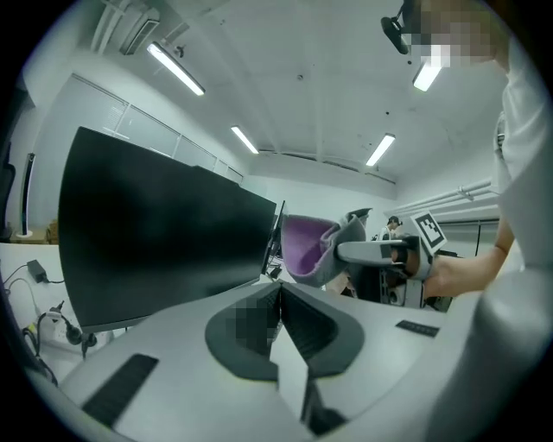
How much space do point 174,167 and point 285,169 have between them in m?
4.554

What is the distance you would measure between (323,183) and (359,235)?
431.6 cm

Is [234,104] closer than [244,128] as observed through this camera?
Yes

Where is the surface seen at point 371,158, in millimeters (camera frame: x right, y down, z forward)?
(2056, -1337, 2365)

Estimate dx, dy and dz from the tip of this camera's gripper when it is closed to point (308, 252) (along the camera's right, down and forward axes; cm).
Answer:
(3.6, -0.3, 7.9)

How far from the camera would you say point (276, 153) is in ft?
14.628

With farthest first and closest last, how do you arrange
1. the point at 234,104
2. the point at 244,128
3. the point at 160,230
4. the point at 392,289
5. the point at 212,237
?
the point at 244,128
the point at 234,104
the point at 212,237
the point at 160,230
the point at 392,289

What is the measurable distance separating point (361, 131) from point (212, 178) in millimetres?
3592

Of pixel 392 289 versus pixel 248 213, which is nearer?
pixel 392 289

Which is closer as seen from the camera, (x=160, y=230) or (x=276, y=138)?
(x=160, y=230)

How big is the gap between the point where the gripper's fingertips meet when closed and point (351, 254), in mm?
106

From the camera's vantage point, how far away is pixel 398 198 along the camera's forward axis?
3375 mm

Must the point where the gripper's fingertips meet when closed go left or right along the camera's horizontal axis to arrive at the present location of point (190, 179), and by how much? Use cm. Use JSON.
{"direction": "left", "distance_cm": 17.5}

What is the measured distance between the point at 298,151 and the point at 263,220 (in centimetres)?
445.4

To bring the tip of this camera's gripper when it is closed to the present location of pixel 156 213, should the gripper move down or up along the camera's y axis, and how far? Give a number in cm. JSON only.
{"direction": "up", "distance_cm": 6.2}

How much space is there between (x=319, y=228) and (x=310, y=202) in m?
4.053

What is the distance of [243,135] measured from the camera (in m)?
2.753

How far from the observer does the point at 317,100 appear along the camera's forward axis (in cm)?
196.2

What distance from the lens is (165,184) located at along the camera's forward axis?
0.177m

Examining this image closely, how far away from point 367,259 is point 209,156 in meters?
3.744

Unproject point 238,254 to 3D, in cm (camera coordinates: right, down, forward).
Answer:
(-12.0, 10.7, 37.8)

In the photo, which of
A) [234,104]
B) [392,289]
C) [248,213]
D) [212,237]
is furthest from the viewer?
[234,104]

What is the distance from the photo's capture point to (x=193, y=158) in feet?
8.242

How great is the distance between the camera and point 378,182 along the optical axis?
3.739 meters

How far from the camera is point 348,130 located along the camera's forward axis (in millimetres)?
2563

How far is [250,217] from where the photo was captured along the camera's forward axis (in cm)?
39.2

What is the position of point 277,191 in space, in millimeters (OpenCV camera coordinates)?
(-24, -938, 4333)
